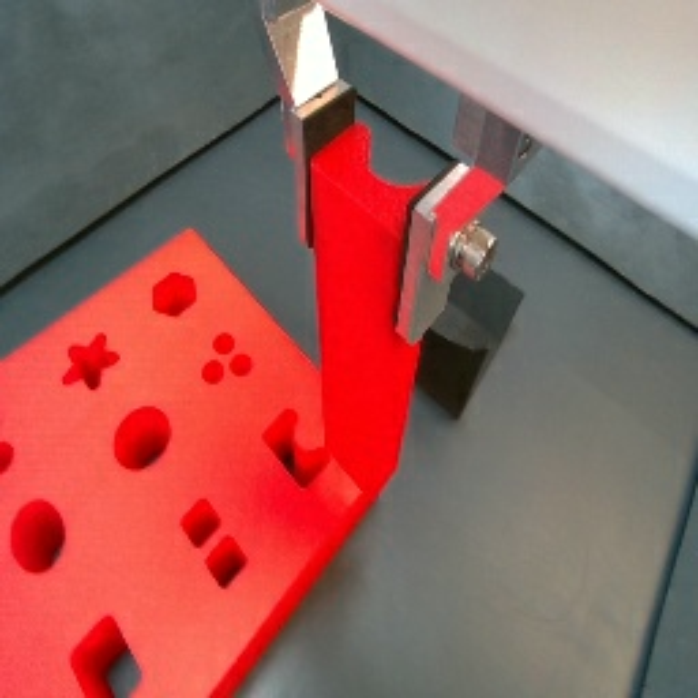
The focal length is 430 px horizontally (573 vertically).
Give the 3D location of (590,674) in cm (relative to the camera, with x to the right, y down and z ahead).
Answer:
(16.2, 15.7, 27.4)

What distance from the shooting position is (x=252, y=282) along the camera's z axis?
0.408 m

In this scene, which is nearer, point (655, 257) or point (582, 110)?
point (582, 110)

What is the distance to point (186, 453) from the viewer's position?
27.4 cm

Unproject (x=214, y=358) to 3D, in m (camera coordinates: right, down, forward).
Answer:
(-0.091, 0.004, 0.308)

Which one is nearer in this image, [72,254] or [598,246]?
[72,254]

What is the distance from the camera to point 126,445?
29.0cm

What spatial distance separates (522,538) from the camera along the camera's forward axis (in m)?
0.313

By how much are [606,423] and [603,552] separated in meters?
0.089

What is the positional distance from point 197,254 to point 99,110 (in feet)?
0.614

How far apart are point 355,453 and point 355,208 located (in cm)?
11.7

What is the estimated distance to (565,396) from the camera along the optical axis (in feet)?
1.221

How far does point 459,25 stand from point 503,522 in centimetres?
30.1

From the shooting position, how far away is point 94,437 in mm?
274

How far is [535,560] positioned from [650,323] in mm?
241

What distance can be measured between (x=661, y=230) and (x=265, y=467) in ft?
1.323

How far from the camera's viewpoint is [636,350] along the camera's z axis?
400 mm

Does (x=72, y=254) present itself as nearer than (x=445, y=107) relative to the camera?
Yes

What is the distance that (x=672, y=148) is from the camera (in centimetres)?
5.5

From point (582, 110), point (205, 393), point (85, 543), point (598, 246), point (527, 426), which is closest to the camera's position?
point (582, 110)

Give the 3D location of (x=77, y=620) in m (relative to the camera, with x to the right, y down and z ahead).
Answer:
(-0.141, 0.108, 0.227)

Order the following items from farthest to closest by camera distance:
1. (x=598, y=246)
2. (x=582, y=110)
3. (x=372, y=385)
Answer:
(x=598, y=246), (x=372, y=385), (x=582, y=110)

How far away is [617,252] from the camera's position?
43.8 cm
